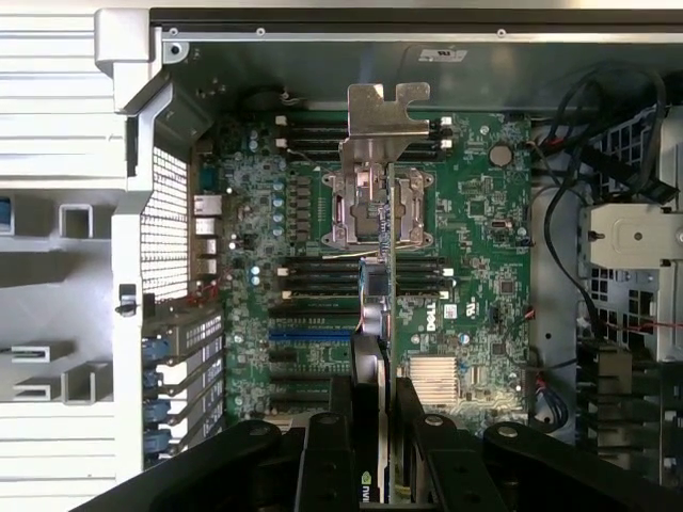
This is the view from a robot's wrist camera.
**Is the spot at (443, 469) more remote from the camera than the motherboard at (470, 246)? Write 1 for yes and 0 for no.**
0

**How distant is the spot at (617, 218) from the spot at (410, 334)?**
Around 19.2 centimeters

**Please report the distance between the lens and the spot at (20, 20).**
Around 40.7 centimeters

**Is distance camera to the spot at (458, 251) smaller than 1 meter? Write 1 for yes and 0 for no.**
1

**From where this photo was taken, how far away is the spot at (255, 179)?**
Around 38.9 centimeters

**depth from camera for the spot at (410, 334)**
Around 39.3 centimeters

